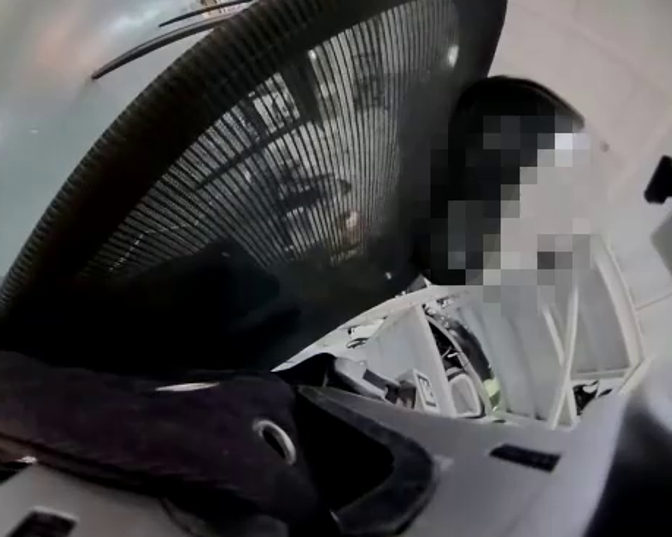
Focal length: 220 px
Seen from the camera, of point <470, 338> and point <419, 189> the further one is point <470, 338>.
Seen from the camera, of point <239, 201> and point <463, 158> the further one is point <463, 158>.
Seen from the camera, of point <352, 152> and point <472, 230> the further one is point <472, 230>.
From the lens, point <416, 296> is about 58.7 cm away.
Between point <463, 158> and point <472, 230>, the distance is 15.7 cm.
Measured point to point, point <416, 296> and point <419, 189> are 39.6 cm apart.
